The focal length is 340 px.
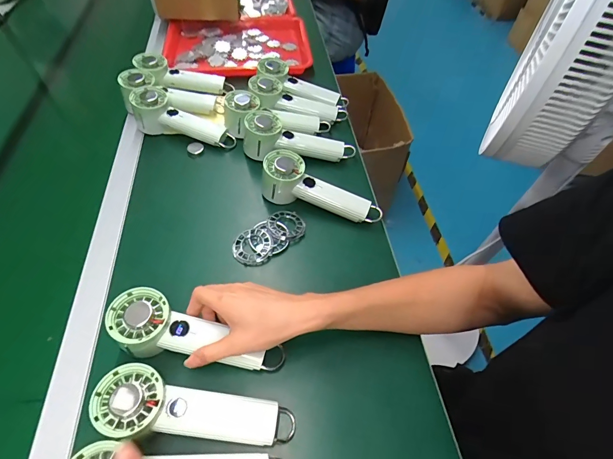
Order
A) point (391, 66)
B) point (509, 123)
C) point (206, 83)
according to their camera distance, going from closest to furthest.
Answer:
point (509, 123) < point (206, 83) < point (391, 66)

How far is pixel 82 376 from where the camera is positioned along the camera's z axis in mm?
389

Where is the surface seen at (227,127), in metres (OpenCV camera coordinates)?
(-0.146, -0.188, 0.634)

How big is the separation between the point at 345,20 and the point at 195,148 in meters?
0.885

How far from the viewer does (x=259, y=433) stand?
1.137 ft

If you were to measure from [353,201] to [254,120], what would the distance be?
21.7cm

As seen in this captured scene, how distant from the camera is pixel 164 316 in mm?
383

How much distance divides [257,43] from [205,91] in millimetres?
230

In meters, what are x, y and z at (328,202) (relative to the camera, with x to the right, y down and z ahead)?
(0.034, -0.041, 0.521)

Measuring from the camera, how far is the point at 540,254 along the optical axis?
31.1cm

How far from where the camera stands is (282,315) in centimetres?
35.3

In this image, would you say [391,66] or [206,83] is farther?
[391,66]

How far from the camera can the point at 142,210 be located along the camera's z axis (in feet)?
1.728

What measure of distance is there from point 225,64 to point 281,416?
71.7 cm

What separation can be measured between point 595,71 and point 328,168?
1.243 feet

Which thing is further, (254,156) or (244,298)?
(254,156)

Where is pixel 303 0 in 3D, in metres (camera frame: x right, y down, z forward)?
(-0.009, -0.738, 1.105)

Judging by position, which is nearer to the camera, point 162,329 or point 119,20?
point 162,329

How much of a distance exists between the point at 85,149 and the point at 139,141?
0.696 m

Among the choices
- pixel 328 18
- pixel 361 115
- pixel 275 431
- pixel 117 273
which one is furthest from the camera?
pixel 361 115

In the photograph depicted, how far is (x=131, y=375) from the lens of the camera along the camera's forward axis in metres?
0.344

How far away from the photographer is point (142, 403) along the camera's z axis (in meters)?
0.325

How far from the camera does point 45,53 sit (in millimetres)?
1185
